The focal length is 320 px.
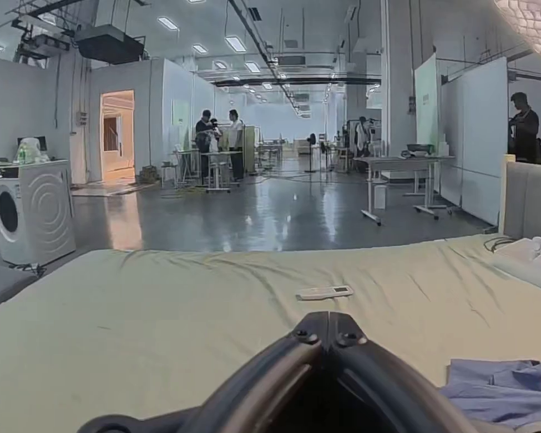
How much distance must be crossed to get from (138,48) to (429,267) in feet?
25.780

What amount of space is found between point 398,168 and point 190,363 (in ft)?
11.031

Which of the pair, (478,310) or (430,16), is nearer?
(478,310)

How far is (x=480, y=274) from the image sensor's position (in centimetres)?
88.4

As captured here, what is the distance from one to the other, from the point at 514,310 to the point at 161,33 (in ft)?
28.157

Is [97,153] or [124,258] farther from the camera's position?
[97,153]

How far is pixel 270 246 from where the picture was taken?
2.950 m

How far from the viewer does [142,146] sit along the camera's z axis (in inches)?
277.53

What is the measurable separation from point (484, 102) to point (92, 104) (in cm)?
816.0

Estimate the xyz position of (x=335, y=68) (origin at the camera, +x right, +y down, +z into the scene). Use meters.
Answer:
(1.484, -3.608, 6.960)

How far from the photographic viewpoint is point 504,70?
85.56 inches

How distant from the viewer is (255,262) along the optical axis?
48.02 inches

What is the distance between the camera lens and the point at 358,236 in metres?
3.006

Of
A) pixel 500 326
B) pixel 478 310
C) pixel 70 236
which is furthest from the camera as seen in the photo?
pixel 70 236

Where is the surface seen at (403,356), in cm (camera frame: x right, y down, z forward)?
(26.7, 30.8, 59.2)

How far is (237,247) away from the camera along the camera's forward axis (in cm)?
296.1

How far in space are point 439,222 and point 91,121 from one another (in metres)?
7.825

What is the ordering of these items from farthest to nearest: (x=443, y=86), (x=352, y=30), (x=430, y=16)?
(x=352, y=30) > (x=430, y=16) > (x=443, y=86)

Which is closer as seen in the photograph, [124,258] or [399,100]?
[124,258]

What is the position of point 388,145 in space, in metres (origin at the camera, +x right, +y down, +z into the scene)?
(2.298, -1.392, 5.750)

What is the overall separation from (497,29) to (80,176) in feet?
35.722

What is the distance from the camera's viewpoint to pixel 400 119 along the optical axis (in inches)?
220.91

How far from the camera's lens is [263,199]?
5.159 metres
